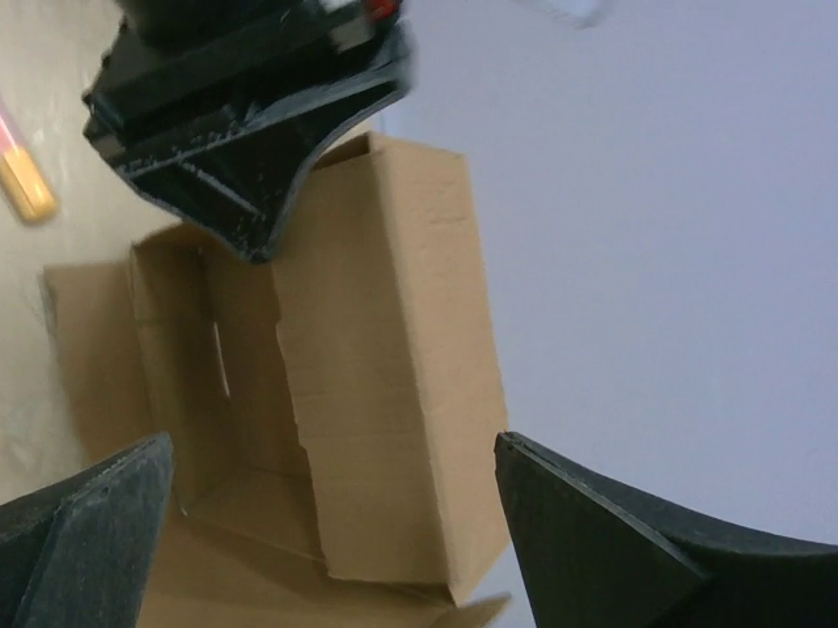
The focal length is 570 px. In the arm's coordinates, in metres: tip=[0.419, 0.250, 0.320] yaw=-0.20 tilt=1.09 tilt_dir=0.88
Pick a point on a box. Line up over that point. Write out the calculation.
Box: pixel (305, 363)
Where the gripper would land: (27, 390)
Gap right in the picture ≈ 0.057 m
Gap up in the picture ≈ 0.017 m
Picture right, in the arm's axes = (cos(yaw), sin(yaw)) = (cos(-0.20), sin(-0.20)) = (0.980, -0.199)
Picture up, in the arm's axes = (-sin(yaw), cos(yaw)) = (0.199, 0.980)
Move = gap right × picture right + gap up × picture up = 0.057 × (0.980, -0.199) + 0.017 × (0.199, 0.980) = (0.059, 0.005) m
Target = tip + move = (0.419, 0.250) + (0.059, 0.005) = (0.478, 0.255) m
Distance to move = √(0.059² + 0.005²) = 0.059 m
Lined up already (within 0.02 m)? 0.059 ≥ 0.02, so no
